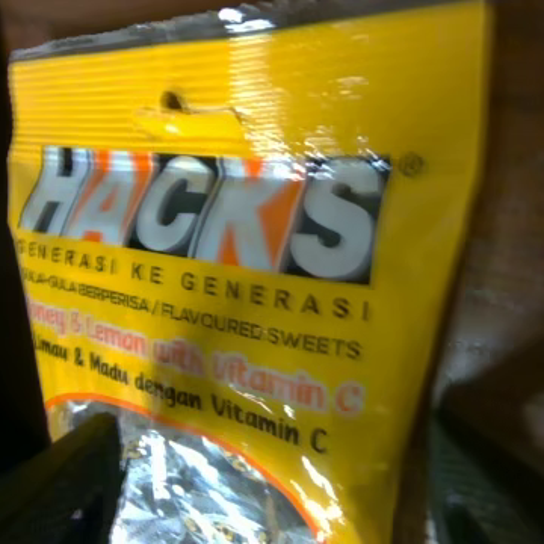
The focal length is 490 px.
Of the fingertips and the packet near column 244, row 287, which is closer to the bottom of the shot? The fingertips
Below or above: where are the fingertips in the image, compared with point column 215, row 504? Above
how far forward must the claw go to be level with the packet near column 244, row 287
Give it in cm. 0.9 centimetres
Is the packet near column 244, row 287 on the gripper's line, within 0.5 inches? No
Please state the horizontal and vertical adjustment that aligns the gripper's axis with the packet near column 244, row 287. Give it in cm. 0.4 centimetres to the left, 3.1 centimetres up
